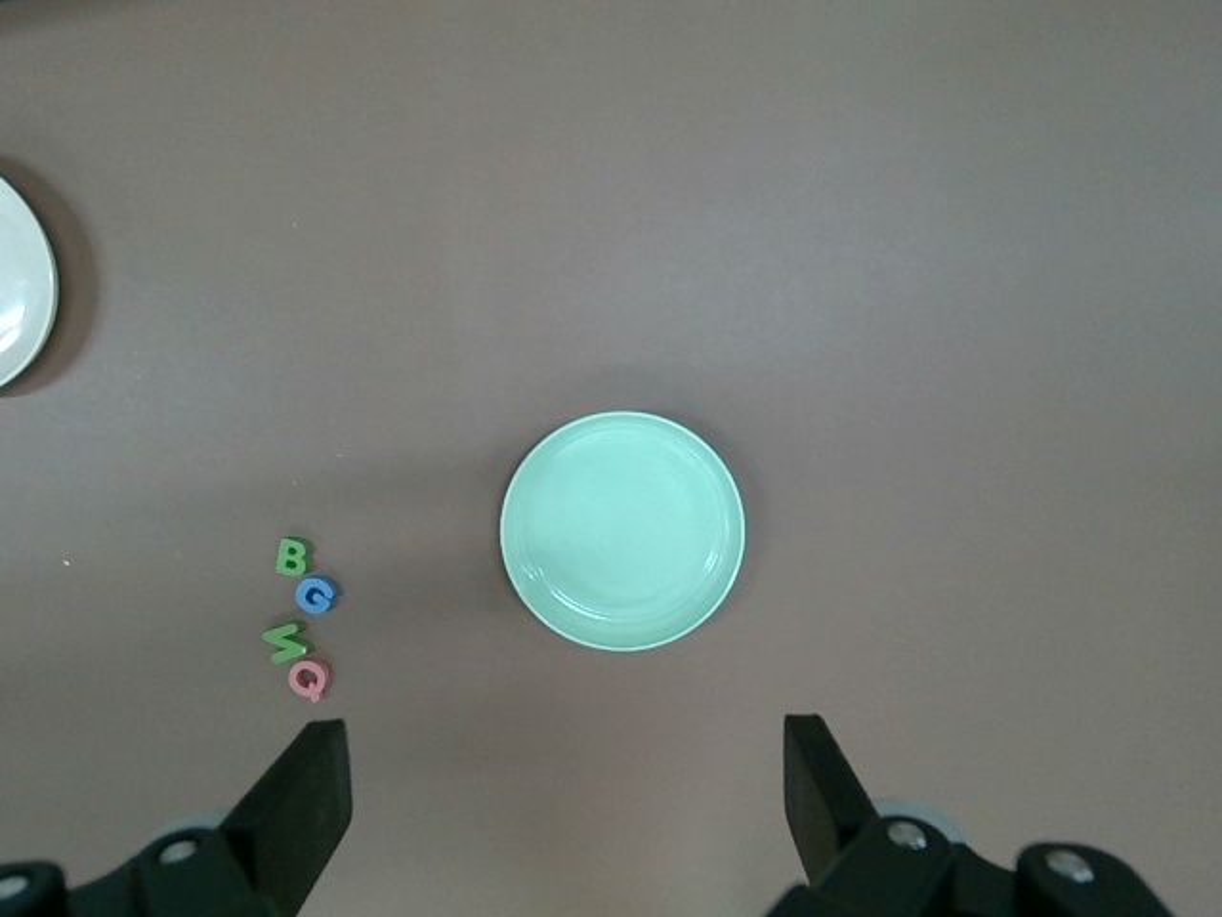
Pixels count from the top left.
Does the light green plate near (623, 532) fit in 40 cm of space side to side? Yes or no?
Yes
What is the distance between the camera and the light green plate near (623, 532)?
It's about 62.1 cm away.
